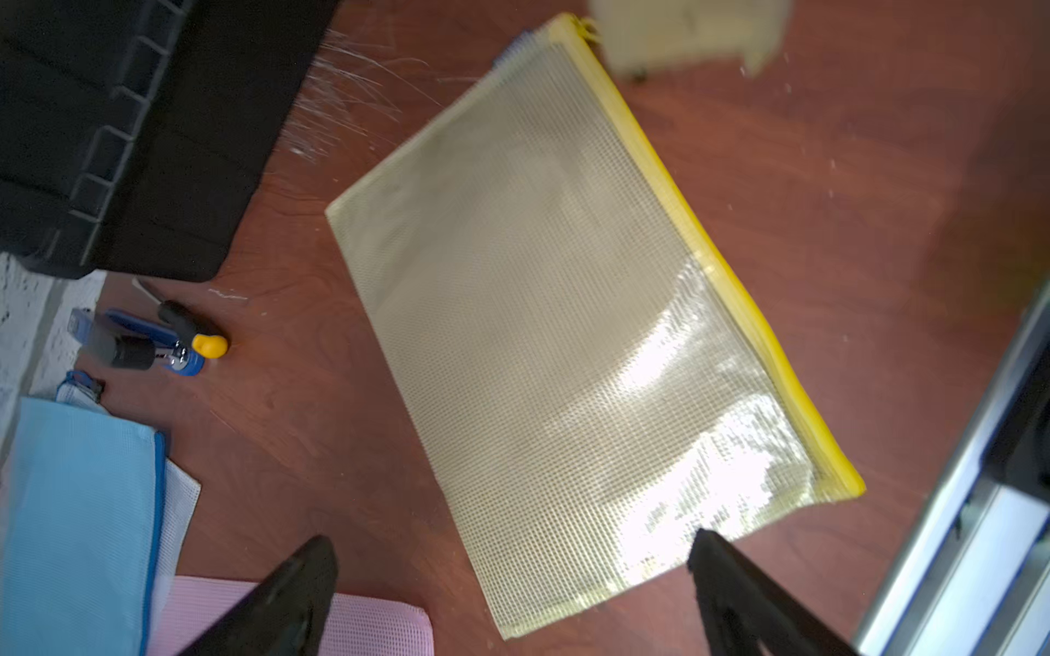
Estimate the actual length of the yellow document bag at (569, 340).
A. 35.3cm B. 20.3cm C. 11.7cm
A
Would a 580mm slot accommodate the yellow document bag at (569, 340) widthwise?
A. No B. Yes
B
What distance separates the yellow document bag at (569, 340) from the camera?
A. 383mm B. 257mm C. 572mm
B
